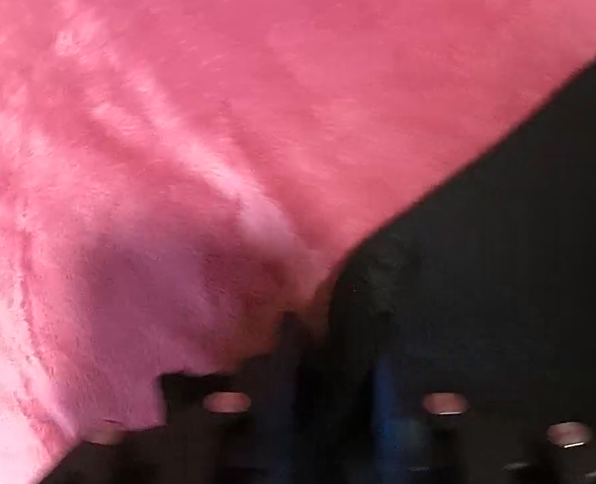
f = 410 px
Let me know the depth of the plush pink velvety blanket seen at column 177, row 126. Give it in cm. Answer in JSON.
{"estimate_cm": 13.9}
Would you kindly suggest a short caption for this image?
Dark gripper over soft pink fabric
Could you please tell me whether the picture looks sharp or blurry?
Somewhat blurry
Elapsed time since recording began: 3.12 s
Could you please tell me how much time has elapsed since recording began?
The elapsed time since recording began is 3.12 s.
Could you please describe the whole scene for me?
A soft, plush-looking pink fabric fills much of the view, with brighter streaks and a shadow on the left. A large, plain black shape covers the right side. Dark gripper parts with small, shiny round spots run along the bottom edge.
